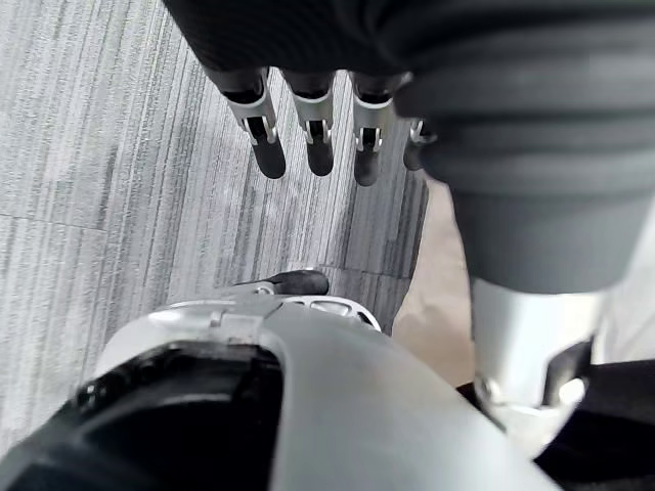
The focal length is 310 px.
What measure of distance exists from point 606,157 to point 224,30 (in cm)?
8.0

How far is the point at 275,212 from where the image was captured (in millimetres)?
624

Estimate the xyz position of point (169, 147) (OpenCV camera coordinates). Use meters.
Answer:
(-0.313, -0.201, 0.583)

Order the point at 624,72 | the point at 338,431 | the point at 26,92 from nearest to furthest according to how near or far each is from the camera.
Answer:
1. the point at 624,72
2. the point at 338,431
3. the point at 26,92

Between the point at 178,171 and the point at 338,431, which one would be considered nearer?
the point at 338,431

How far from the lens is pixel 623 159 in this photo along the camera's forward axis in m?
0.046

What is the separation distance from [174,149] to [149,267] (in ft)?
0.739

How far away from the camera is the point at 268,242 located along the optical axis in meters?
0.621

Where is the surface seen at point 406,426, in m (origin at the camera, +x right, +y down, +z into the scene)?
(0.016, 0.038, 0.070)

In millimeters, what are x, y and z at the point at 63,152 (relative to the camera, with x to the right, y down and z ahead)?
(-485, -182, 552)

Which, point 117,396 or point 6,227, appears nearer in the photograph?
point 117,396

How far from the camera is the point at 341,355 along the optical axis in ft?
0.291

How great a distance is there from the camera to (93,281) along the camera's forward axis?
560 millimetres

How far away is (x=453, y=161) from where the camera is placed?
0.055 meters

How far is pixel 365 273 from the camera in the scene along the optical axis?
2.185ft

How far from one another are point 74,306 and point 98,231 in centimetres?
14.0

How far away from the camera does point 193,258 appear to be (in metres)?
0.592

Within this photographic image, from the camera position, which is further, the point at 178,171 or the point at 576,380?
the point at 178,171

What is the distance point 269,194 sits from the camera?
621mm

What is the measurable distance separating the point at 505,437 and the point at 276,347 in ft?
0.209

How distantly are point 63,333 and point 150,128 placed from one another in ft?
1.325

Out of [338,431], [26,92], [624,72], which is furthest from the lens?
[26,92]

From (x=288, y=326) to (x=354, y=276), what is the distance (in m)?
0.561
